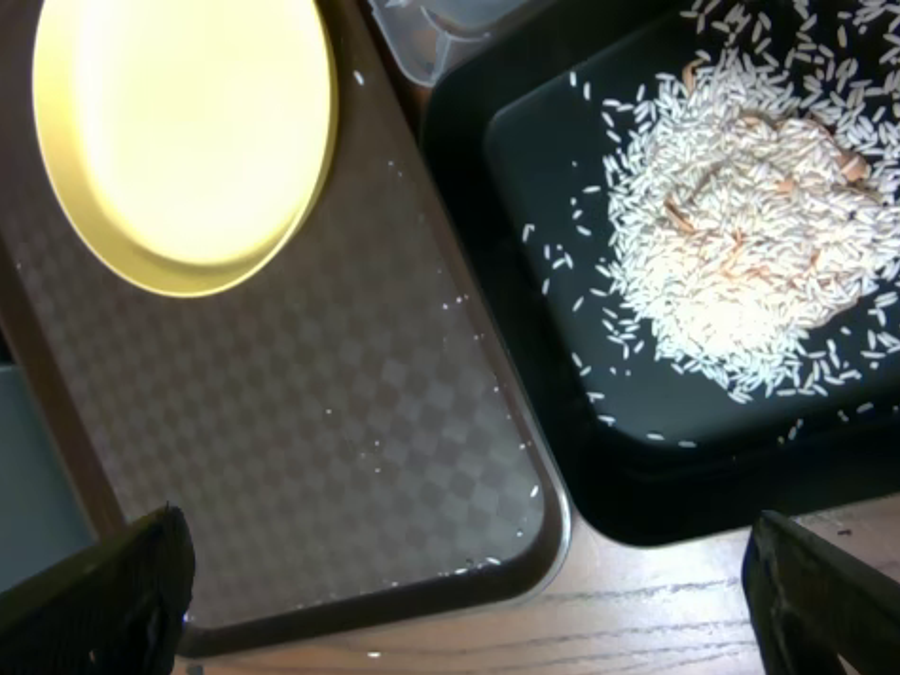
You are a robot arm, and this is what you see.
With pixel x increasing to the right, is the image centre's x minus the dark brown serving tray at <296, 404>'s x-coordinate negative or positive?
positive
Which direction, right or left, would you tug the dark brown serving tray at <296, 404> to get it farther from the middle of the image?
left
